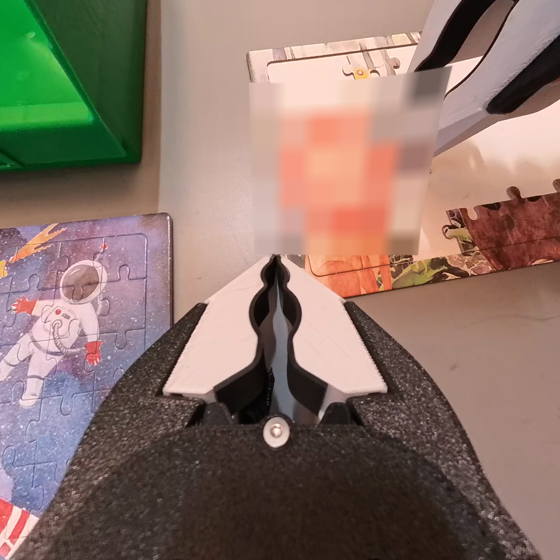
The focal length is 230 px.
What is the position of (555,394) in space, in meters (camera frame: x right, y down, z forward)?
(0.159, 0.066, 0.136)

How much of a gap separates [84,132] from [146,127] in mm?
67

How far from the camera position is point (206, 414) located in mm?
58

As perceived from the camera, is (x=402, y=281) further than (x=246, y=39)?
No

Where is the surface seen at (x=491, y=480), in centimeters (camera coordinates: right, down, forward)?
(11.3, 10.7, 12.6)

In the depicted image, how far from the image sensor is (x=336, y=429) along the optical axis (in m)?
0.052

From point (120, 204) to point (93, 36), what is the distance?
8.6 centimetres

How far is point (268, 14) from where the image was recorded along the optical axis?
0.686 ft

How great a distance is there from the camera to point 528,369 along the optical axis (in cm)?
13.9

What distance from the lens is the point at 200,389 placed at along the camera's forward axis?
6.4 centimetres

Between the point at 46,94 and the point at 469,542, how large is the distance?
320mm

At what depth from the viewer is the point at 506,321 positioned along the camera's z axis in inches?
5.75

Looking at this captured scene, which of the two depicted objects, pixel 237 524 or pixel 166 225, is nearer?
pixel 237 524

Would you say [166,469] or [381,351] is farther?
[381,351]

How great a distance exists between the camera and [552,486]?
125 millimetres

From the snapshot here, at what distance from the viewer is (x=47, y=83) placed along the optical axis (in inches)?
7.34

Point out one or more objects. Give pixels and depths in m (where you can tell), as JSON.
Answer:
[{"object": "green box", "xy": [60, 75]}, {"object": "finished astronaut puzzle", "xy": [75, 318], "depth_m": 0.140}]

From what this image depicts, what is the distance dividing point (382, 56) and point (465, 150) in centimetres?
10.8
